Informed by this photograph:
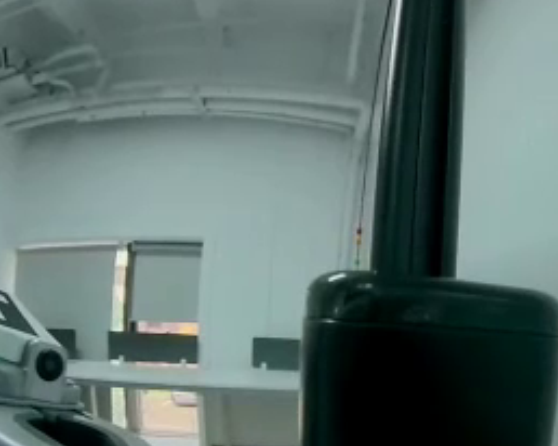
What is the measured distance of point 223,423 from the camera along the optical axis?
2.376m

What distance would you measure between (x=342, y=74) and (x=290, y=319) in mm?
2106

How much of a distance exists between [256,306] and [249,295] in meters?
0.099

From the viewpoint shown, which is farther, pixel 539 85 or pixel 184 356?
pixel 184 356

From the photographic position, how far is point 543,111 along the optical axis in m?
0.757

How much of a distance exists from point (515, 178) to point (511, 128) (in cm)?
20.5

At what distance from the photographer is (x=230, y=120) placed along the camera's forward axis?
3.114 meters

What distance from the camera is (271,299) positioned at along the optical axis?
266.2 cm

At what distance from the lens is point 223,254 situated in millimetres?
2814

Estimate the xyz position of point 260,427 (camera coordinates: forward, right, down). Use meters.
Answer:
(2.357, -0.255, 1.545)

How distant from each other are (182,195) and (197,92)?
2.650 ft

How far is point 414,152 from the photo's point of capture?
77 millimetres

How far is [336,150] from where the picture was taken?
2.963 meters

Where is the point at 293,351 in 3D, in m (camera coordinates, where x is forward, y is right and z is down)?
(2.415, 0.063, 0.942)

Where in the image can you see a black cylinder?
(431, 427)

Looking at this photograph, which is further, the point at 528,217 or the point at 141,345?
the point at 141,345

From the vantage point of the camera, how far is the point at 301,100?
2697 millimetres
